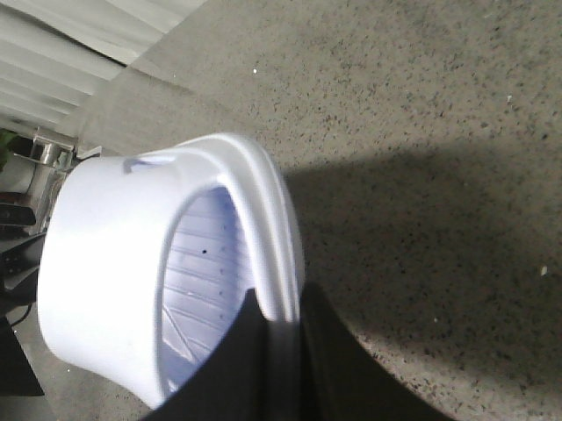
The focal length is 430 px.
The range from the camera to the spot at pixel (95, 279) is 12.7 centimeters.
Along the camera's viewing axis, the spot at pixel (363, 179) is 27.8 centimeters out.
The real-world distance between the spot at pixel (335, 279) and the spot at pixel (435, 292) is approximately 7.1 centimeters.
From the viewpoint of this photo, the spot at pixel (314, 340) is 8.4 centimeters away.
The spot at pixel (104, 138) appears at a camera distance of 88.4 centimeters.
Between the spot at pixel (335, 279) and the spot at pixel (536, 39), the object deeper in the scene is the spot at pixel (335, 279).
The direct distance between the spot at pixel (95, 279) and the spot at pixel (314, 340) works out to 7.5 centimeters.
